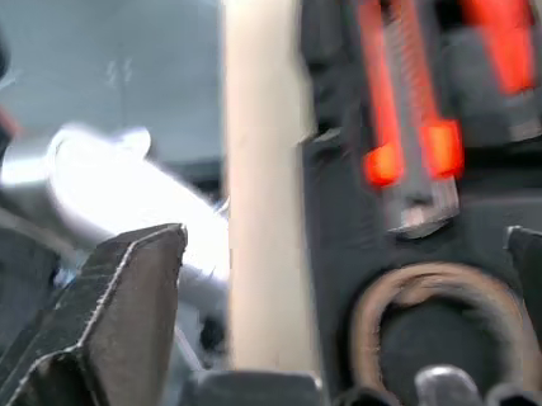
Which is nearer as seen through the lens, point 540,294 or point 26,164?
point 540,294

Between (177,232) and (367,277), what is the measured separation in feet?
0.22

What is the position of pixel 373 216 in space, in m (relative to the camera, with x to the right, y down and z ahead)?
(0.033, 0.004, 0.157)

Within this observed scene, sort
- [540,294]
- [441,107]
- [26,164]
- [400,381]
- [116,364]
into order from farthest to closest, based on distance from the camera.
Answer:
[26,164]
[441,107]
[400,381]
[540,294]
[116,364]

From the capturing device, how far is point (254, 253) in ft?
0.60

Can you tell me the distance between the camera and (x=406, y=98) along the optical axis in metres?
0.17

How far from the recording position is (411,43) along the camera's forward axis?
0.612 feet

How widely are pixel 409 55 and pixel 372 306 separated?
3.83 inches

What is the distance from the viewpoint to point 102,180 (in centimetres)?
38.2

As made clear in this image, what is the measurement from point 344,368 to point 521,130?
98mm

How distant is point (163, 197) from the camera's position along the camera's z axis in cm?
43.0

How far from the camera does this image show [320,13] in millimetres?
196

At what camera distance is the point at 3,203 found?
0.36m

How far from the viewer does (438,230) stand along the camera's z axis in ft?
0.51

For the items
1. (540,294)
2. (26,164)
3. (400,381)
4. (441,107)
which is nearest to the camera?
(540,294)

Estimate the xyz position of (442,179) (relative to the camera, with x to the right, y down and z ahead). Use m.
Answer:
(0.056, -0.008, 0.160)

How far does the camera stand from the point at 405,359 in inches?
5.46

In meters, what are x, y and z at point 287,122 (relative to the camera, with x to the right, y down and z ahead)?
(0.007, -0.033, 0.208)

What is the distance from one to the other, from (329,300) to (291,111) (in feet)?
0.31

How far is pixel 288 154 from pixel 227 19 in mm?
85

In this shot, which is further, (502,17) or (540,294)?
(502,17)

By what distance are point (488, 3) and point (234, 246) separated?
0.13 metres

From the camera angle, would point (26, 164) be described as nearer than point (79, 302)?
No
